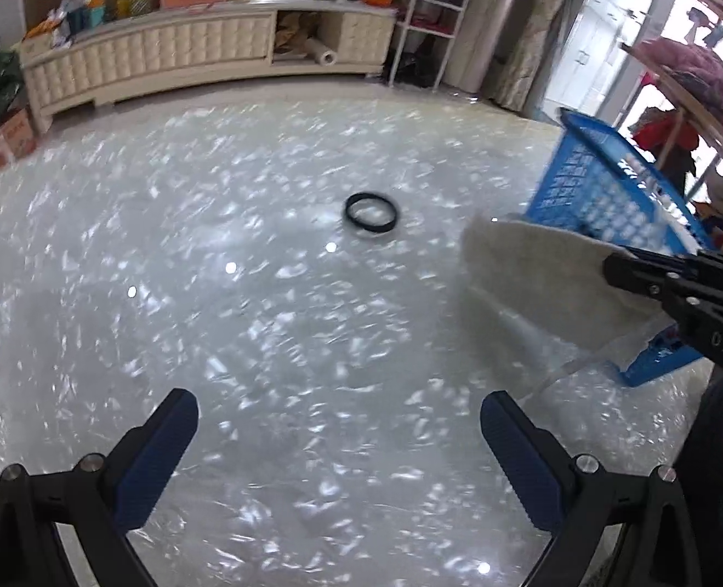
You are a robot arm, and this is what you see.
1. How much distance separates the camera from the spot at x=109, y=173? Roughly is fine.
~25 cm
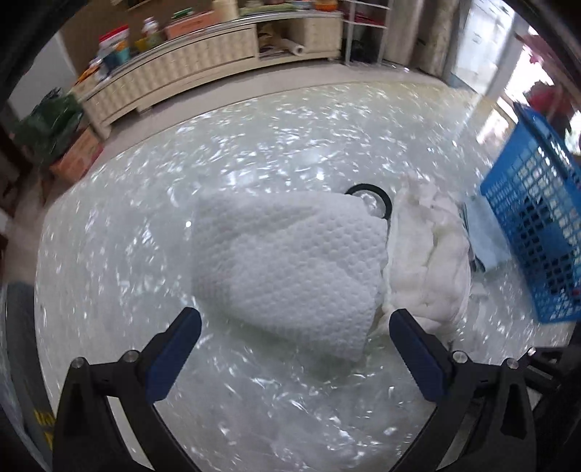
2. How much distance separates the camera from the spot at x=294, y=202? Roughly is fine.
~13 cm
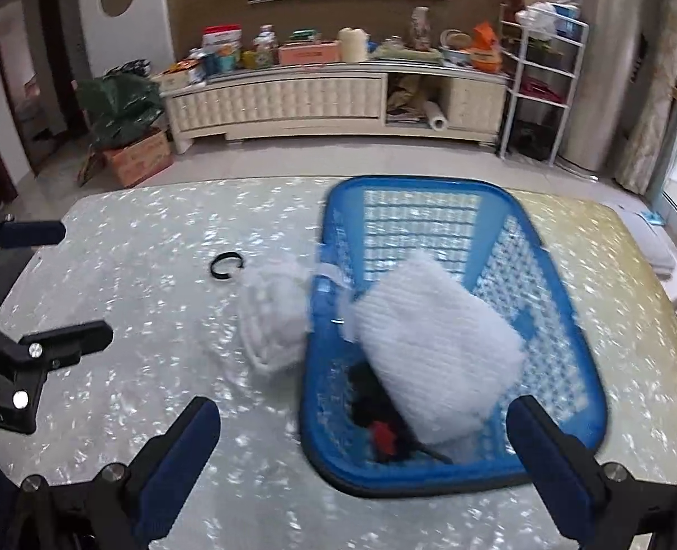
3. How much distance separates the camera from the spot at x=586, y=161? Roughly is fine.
~144 cm
